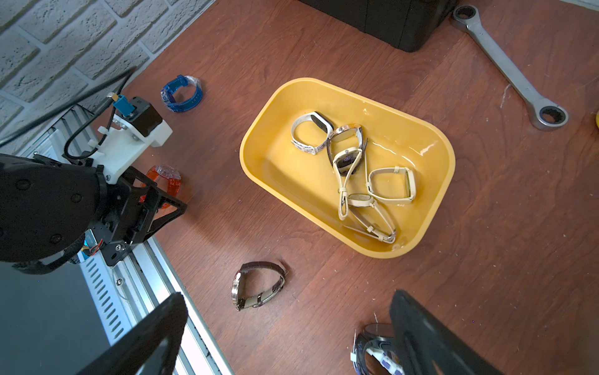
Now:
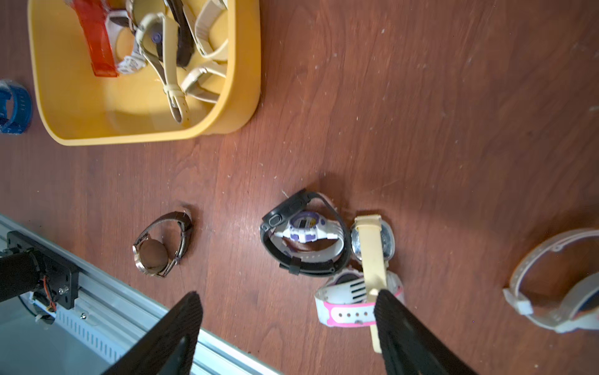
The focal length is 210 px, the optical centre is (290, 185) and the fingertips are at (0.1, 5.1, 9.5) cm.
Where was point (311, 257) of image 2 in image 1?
out of view
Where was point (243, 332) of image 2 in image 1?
out of view
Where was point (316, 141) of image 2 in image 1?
[419, 298]
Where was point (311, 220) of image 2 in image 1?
[395, 355]
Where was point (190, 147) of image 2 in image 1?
[314, 228]
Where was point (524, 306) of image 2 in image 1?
out of view
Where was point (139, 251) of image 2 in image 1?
[238, 279]
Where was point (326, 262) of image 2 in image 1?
out of view
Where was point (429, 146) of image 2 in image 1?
[501, 362]
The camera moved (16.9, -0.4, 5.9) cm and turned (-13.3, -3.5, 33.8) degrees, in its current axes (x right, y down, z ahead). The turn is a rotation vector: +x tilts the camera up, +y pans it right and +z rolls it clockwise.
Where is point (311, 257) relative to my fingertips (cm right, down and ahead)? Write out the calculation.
Same point in image 1: out of view, so can't triangulate
Depth ~ 18.8 cm
Right of the camera ~ 1.9 cm
Down from the camera ~ 6.1 cm
From the fingertips = (right, down, depth) - fingertips = (1.9, 6.1, 18.8) - (0.1, 5.1, 9.5) = (1.8, 1.0, 9.3) cm
Would the fingertips close on that exact spot? no
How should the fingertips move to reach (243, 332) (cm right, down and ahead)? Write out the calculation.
Same point in image 1: out of view, so can't triangulate
Depth ~ 23.3 cm
Right of the camera ~ -5.2 cm
Down from the camera ~ 15.3 cm
From the fingertips = (right, down, depth) - fingertips = (-5.2, 15.3, 23.3) - (0.1, 5.1, 9.5) = (-5.3, 10.2, 13.8) cm
Would the fingertips close on that exact spot? no
